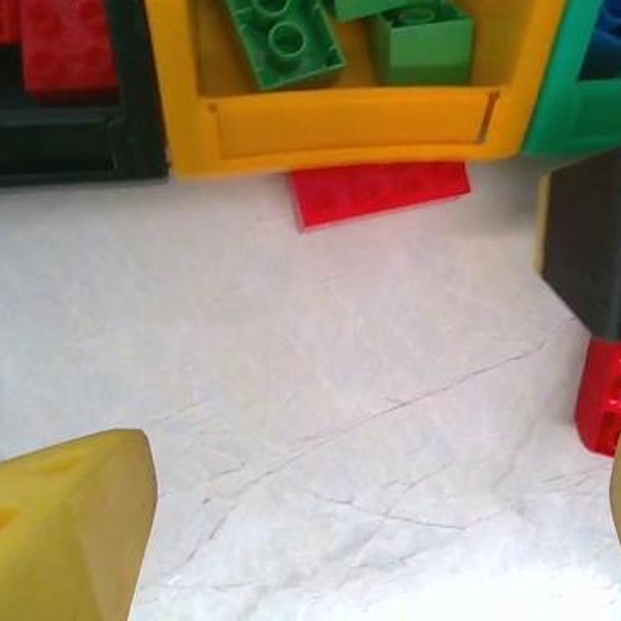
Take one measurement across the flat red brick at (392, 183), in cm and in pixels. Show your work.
True size ≈ 6.3 cm
Opposite edges: (295, 202), (466, 169)
Size in the image = √((466 - 295)² + (202 - 169)²) = 174 px
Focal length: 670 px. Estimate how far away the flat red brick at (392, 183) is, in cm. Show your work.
Distance = focal length × true size / size in the image = 670 × 6.3 / 174 = 24.3 cm
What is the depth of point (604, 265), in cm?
19.5
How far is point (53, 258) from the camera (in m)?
0.230
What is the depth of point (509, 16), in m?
0.217
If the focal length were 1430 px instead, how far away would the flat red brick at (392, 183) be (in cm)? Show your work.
Distance = focal length × true size / size in the image = 1430 × 6.3 / 174 = 51.8 cm
